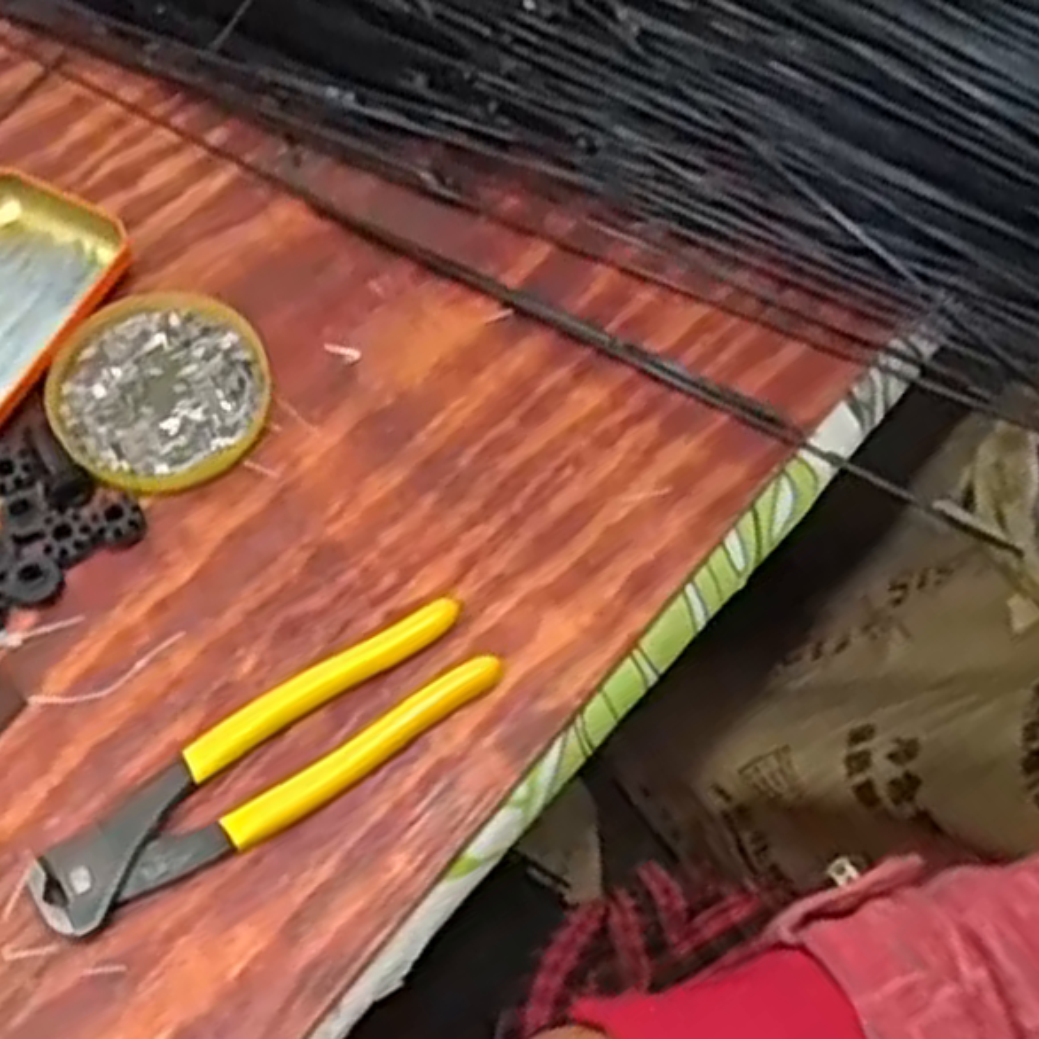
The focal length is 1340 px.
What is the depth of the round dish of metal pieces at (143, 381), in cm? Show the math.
Edge pixels: (43, 392), (272, 392)
Actual size across the line of sight: about 8.8 cm
Apparent size = 272 - 43 = 229 px
Depth = focal length * actual size / apparent size = 1340 * 8.8 / 229 = 51.5 cm
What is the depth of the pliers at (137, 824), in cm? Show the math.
Edge pixels: (55, 932), (492, 655)
Actual size across the line of sight: about 17.1 cm
Apparent size = sqrt((492 - 55)^2 + (932 - 655)^2) = 517 px
Depth = focal length * actual size / apparent size = 1340 * 17.1 / 517 = 44.3 cm
